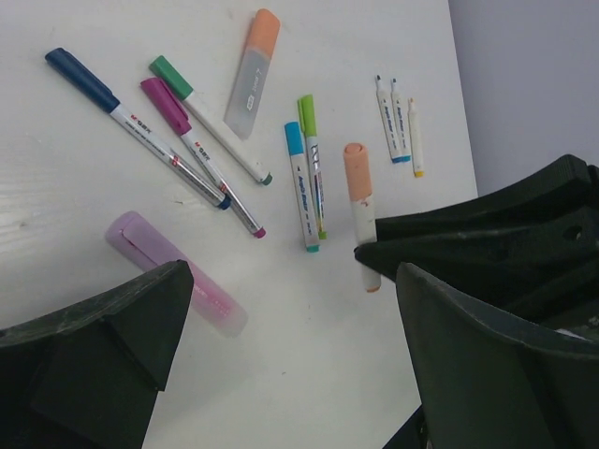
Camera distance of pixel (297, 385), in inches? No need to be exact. Around 13 inches.
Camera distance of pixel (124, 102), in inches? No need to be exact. Around 9 inches.
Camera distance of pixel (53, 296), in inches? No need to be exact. Around 8 inches.
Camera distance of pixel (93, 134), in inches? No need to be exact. Around 9 inches.
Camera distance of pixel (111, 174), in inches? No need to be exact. Around 9 inches.
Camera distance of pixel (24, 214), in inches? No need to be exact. Around 8 inches.
